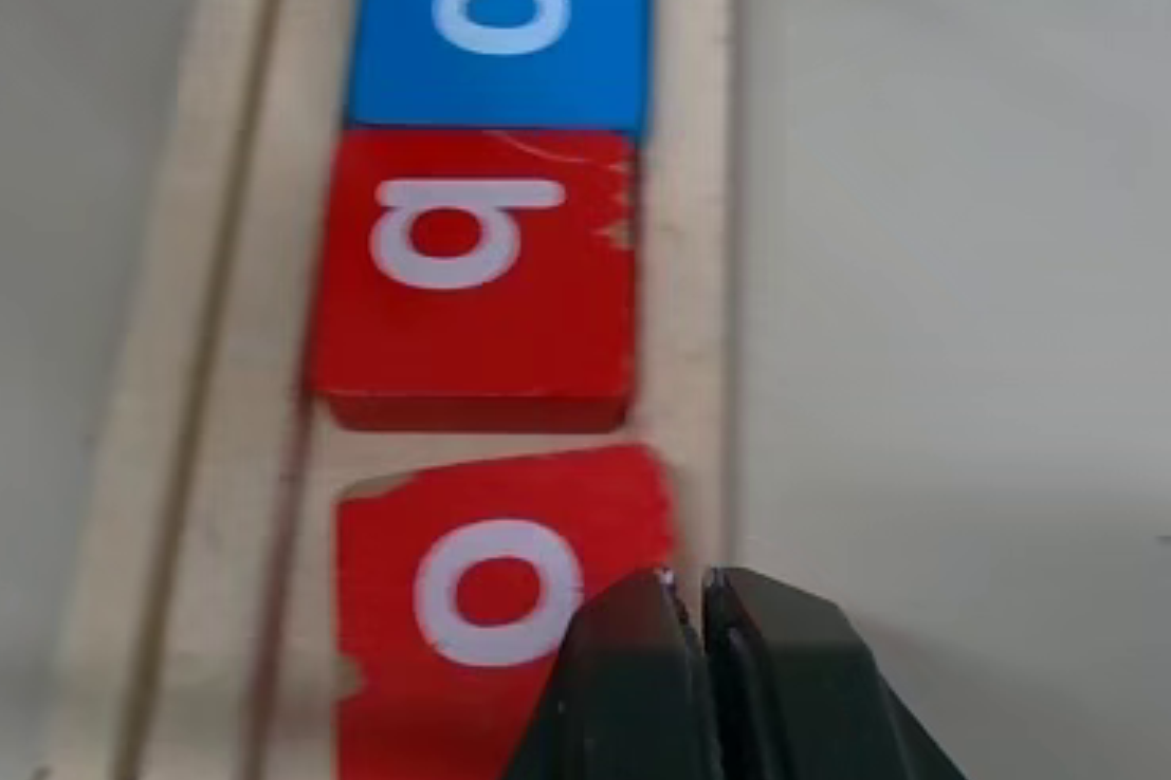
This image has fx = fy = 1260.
the letter blocks breadth	3.0cm
the wooden tray depth from viewpoint	11.2cm
the letter blocks camera range	12.3cm
